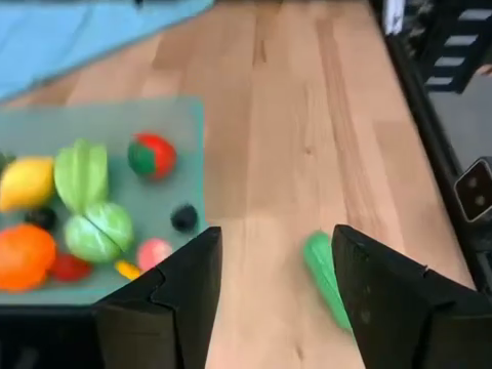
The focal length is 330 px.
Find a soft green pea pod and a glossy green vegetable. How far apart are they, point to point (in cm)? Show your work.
Soft green pea pod: at (318, 265), depth ≈ 25.6 cm
Glossy green vegetable: at (81, 159), depth ≈ 30.3 cm
Difference in the image plane ≈ 22.3 cm
Depth difference = 30.3 − 25.6 = 4.7 cm
Distance = √(difference in the image plane² + depth difference²) = √(22.3² + 4.7²) = 22.8 cm
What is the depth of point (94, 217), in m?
0.260
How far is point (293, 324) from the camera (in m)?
0.247
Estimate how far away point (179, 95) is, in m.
0.418
